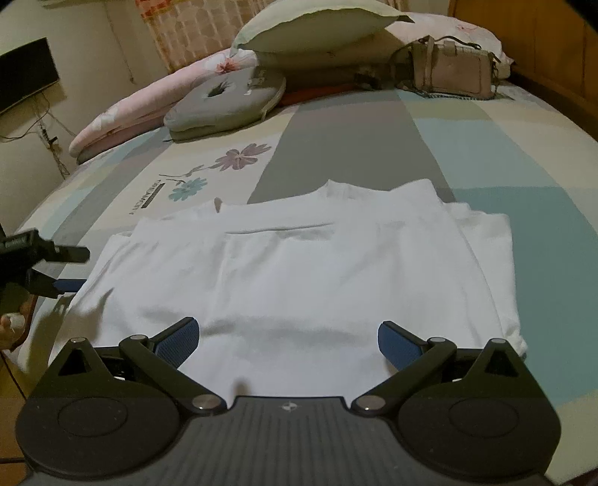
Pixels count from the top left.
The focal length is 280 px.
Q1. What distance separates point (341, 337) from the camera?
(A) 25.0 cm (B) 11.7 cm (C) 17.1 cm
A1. C

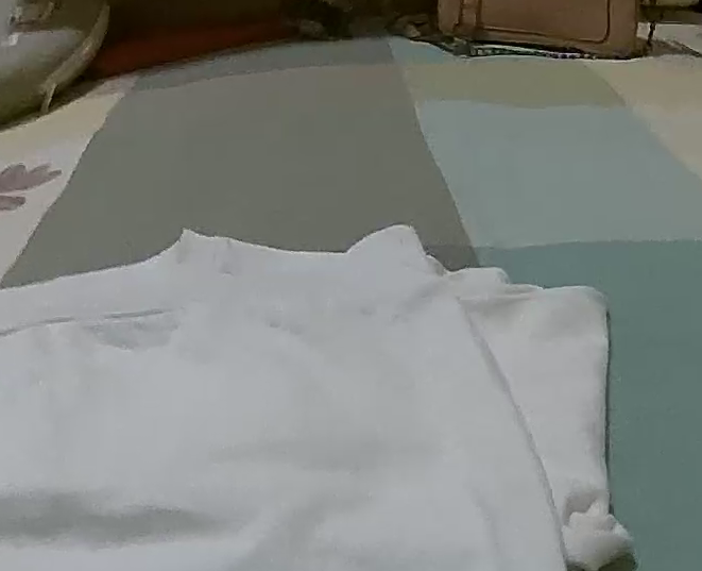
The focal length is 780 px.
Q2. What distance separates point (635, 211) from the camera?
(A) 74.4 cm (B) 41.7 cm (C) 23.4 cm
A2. B

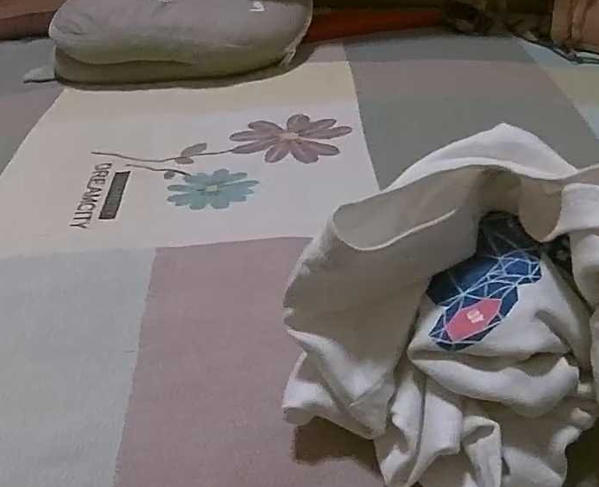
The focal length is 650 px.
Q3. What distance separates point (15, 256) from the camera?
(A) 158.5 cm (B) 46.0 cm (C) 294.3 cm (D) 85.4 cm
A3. B

